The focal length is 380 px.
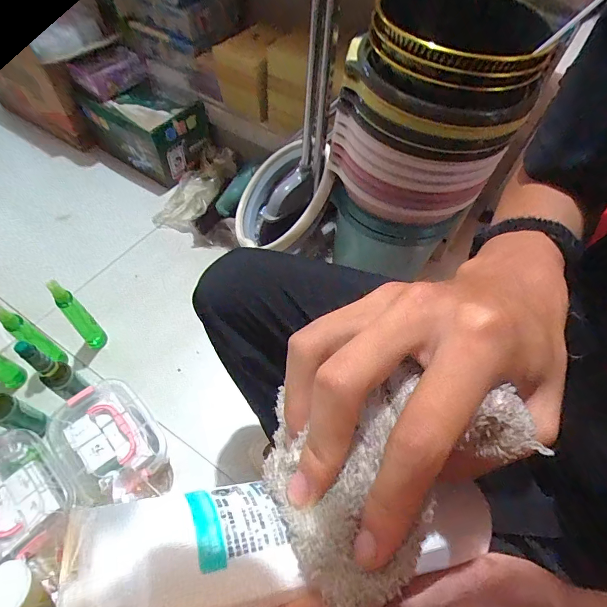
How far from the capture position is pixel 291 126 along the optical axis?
42.82 inches

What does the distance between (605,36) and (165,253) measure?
947 mm

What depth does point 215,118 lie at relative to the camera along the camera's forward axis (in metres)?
1.111

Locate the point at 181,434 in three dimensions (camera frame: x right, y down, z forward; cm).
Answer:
(-27.5, 29.4, 84.5)

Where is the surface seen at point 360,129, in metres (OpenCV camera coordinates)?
(0.088, -0.269, 0.584)

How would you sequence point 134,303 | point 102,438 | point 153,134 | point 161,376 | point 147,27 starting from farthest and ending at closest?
point 147,27 → point 153,134 → point 134,303 → point 161,376 → point 102,438

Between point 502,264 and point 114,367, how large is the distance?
79.8cm

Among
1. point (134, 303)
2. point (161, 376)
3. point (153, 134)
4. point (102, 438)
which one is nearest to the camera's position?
point (102, 438)

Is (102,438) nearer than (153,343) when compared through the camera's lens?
Yes

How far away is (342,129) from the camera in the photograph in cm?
60.9

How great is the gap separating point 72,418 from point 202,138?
2.675 ft

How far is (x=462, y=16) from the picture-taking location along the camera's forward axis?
67.1 centimetres

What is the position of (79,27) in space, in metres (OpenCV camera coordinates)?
(-0.597, -0.737, 1.004)

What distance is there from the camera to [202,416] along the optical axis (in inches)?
34.30

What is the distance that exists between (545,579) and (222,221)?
3.060ft

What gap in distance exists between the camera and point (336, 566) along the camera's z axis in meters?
0.123

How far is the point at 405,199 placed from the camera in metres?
0.602

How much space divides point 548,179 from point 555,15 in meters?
0.733

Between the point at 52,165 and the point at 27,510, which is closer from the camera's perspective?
the point at 27,510

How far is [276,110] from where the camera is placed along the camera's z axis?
1.013m

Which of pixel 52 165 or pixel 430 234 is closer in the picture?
pixel 430 234

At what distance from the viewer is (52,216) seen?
102.3 cm

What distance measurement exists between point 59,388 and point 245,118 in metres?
0.777
